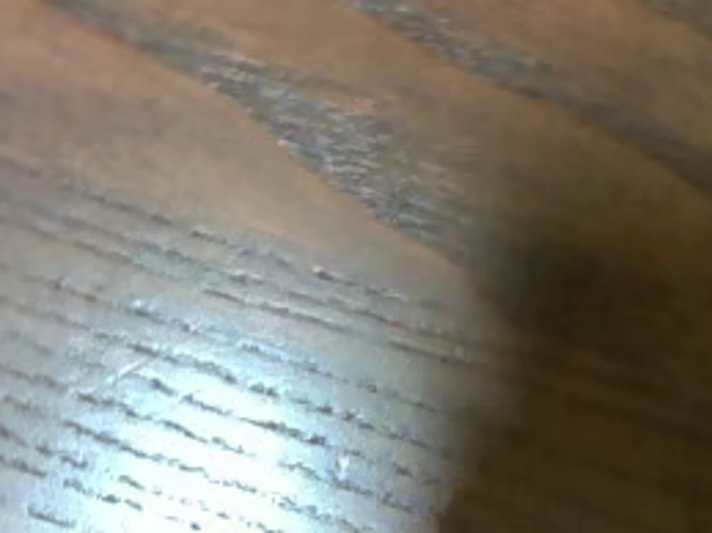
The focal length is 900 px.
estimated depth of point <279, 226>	103mm
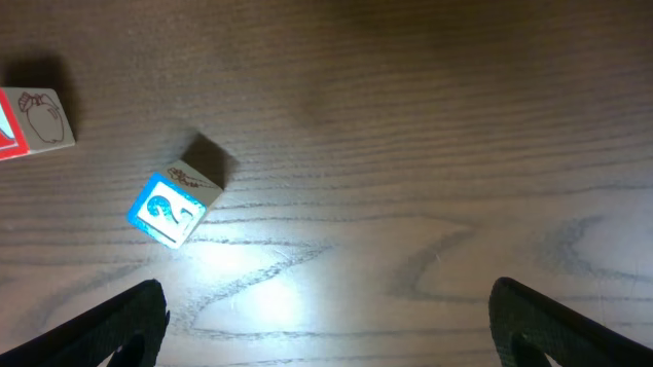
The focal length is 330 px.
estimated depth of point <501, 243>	199mm
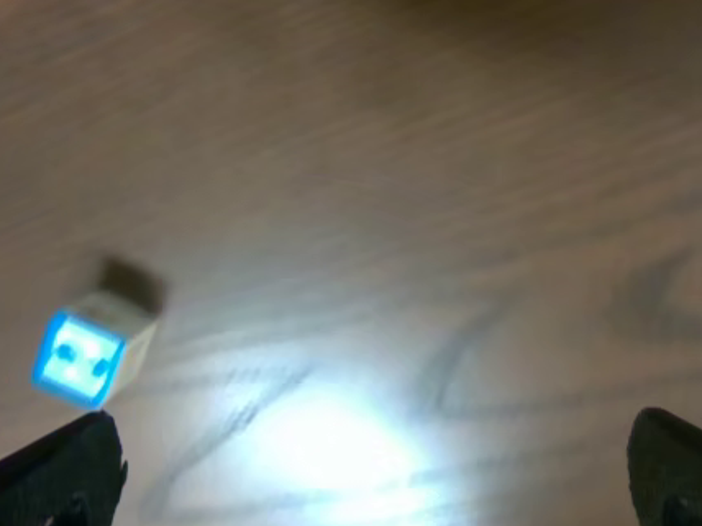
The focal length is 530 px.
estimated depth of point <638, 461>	89mm
